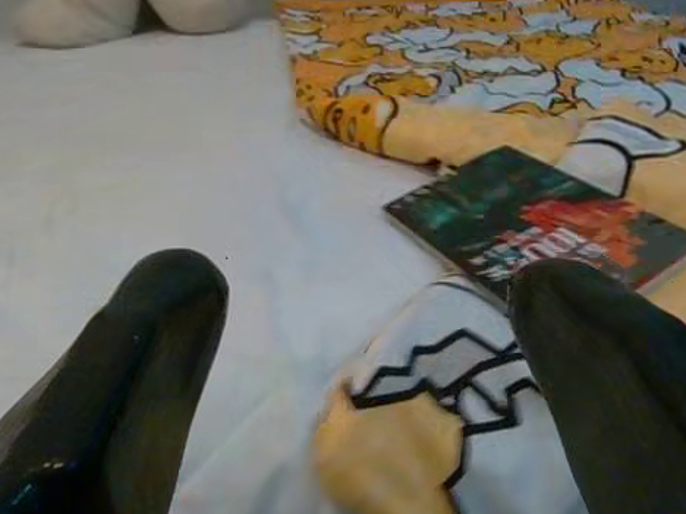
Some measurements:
i need the depth for pixel [424, 347]
a) 5cm b) 19cm c) 9cm d) 38cm
d

Judging from the image, how far is pixel [302, 347] from pixel [424, 347]?
a) 6cm b) 8cm
b

Guess how far pixel [477, 57] is from the lens.
a) 176cm b) 95cm c) 51cm
b

Depth to pixel [538, 185], please.
a) 24cm b) 106cm c) 50cm
c

